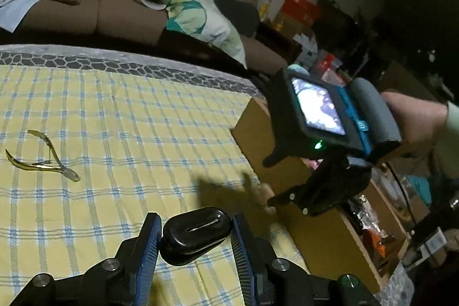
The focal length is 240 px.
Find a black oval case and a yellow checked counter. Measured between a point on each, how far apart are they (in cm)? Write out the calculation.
Black oval case: at (196, 235), depth ≈ 10.6 cm
Yellow checked counter: at (82, 127), depth ≈ 29.8 cm
Difference in the image plane ≈ 17.3 cm
Depth difference = 29.8 − 10.6 = 19.2 cm
Distance = √(difference in the image plane² + depth difference²) = √(17.3² + 19.2²) = 25.8 cm
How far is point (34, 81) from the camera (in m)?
0.319
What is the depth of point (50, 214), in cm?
20.0
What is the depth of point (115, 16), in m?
0.833
